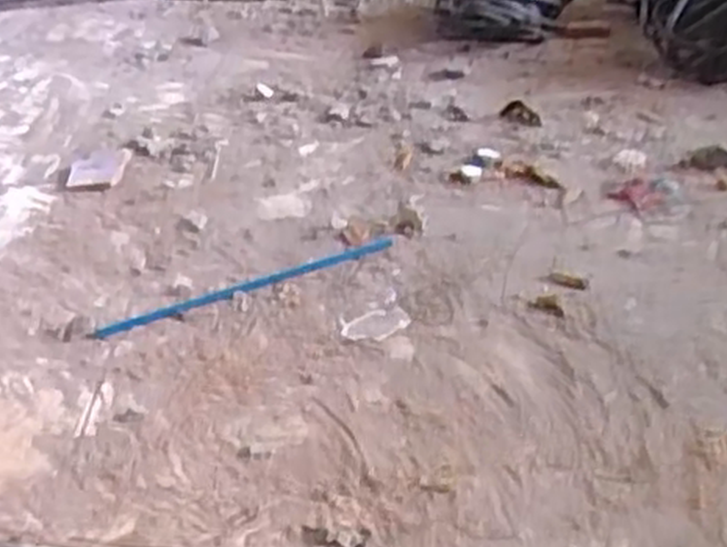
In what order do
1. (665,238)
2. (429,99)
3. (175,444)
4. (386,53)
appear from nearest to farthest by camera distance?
1. (175,444)
2. (665,238)
3. (429,99)
4. (386,53)

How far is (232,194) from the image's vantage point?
1.00 m

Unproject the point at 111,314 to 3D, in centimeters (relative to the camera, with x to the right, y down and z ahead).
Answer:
(-21.1, 3.5, 82.1)

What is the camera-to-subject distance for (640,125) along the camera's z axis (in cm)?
102.6

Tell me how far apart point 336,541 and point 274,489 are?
6.4 cm

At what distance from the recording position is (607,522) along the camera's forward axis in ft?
1.87

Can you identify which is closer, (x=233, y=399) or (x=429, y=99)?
(x=233, y=399)

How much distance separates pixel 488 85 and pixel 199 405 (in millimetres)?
621

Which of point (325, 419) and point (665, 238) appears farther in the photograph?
point (665, 238)

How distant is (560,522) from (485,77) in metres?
0.72

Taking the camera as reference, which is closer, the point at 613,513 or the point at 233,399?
the point at 613,513

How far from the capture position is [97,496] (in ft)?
2.06

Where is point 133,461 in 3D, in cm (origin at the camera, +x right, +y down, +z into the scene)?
(-15.3, 12.6, 65.4)

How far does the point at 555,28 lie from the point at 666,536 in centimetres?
85.4

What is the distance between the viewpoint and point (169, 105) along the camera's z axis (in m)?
1.24

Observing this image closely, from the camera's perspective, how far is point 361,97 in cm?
118.1

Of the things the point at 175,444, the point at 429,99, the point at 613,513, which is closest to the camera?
the point at 613,513

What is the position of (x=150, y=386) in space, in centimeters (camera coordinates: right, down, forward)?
(-15.8, 8.4, 73.0)

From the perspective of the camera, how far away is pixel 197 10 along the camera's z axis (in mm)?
1650

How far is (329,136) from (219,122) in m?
0.15

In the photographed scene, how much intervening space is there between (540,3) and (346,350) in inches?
26.98

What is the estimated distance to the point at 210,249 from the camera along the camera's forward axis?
2.966ft

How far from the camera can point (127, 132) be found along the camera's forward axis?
45.94 inches
